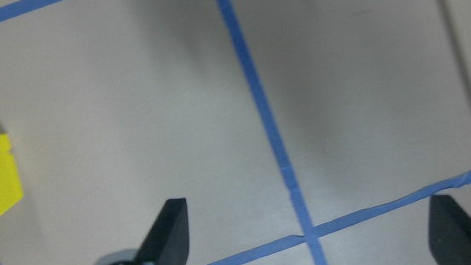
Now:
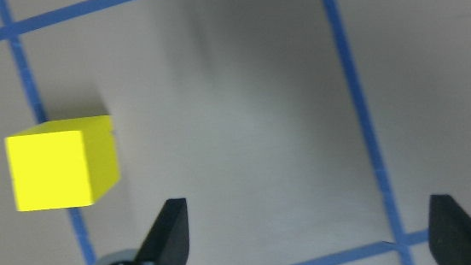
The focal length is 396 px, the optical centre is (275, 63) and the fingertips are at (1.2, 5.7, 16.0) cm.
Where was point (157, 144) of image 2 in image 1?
[60, 159]
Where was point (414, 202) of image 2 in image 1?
[319, 196]
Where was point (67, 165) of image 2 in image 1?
out of view
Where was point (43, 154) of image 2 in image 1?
out of view
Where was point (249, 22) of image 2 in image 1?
[148, 29]
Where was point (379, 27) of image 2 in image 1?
[276, 29]
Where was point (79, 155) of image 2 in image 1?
out of view
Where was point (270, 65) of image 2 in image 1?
[172, 71]
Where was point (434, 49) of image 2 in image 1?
[333, 47]
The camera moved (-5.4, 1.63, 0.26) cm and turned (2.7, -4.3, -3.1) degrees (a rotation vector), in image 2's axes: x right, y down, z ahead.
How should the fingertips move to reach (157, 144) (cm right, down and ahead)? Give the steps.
In image 1: (60, 159)
Lens distortion: small
Without the rotation = (60, 159) rotated by (-2.7, 4.3, 3.1) degrees = (90, 164)
Shift in x = 90 - 157 = -67 px
Pixels from centre = 90 - 275 = -185 px
Depth = (focal length * move right - pixels from centre * move ahead) / shift = (396 * (-5.4) - (-185) * 0.26) / (-67) = (-2138.4 - (-48.1)) / (-67) = -2090.3 / (-67) = 31.2 cm
Right of the camera = (x - centre x) * depth / focal length = (157 - 275) * 31.2 / 396 = -9.3 cm
Down from the camera = (y - centre y) * depth / focal length = (144 - 63) * 31.2 / 396 = 6.4 cm
From the fingertips = (right, down, depth) - fingertips = (-9.3, 6.4, 31.2) - (1.2, 5.7, 16.0) = (-10.5, 0.7, 15.2) cm
Would closing now pinch that exact spot? no
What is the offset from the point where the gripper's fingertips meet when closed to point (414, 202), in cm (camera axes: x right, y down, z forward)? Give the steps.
In image 1: (319, 196)
Lens distortion: small
Without the rotation = (319, 196) rotated by (-2.7, 4.3, 3.1) degrees = (342, 222)
Shift in x = 342 - 414 = -72 px
Pixels from centre = 342 - 275 = 67 px
Depth = (focal length * move right - pixels from centre * move ahead) / shift = (396 * (-5.4) - 67 * 0.26) / (-72) = (-2138.4 - 17.42) / (-72) = -2155.82 / (-72) = 29.9 cm
Right of the camera = (x - centre x) * depth / focal length = (414 - 275) * 29.9 / 396 = 10.5 cm
Down from the camera = (y - centre y) * depth / focal length = (202 - 63) * 29.9 / 396 = 10.5 cm
From the fingertips = (right, down, depth) - fingertips = (10.5, 10.5, 29.9) - (1.2, 5.7, 16.0) = (9.3, 4.8, 13.9) cm
Would closing now pinch that exact spot? no
